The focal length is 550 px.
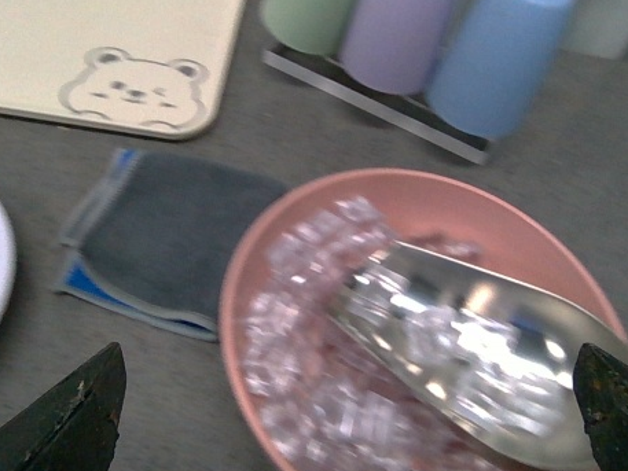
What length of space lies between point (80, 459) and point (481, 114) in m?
0.394

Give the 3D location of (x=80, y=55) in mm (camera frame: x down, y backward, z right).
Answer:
(-163, -484, -211)

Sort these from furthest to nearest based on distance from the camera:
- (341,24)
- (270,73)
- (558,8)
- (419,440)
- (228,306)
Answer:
(270,73), (341,24), (558,8), (419,440), (228,306)

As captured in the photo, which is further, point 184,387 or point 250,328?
point 184,387

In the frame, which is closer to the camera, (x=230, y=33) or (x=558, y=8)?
(x=558, y=8)

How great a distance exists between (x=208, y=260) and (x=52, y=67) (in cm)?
25.3

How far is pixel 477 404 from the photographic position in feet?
0.873

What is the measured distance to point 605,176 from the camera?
516 mm

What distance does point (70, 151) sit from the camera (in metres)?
0.417

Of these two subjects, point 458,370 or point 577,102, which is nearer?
point 458,370

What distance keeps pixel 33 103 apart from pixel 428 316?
36.0 centimetres

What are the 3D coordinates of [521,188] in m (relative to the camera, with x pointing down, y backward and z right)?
(-0.041, -0.484, 0.181)

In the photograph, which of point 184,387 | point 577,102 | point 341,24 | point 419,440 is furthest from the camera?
point 577,102

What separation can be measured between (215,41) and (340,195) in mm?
295

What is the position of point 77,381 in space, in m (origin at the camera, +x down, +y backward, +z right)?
(0.023, -0.086, -0.038)

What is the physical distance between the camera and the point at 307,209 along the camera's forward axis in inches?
11.93

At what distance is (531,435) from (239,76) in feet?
1.282

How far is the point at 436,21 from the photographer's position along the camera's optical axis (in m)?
0.404

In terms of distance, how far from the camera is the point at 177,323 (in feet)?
1.115

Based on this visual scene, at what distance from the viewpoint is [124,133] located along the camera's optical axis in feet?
1.439

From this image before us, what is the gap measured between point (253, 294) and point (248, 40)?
347 mm

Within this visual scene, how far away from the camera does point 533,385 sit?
0.267 m

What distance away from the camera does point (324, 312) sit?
299 millimetres
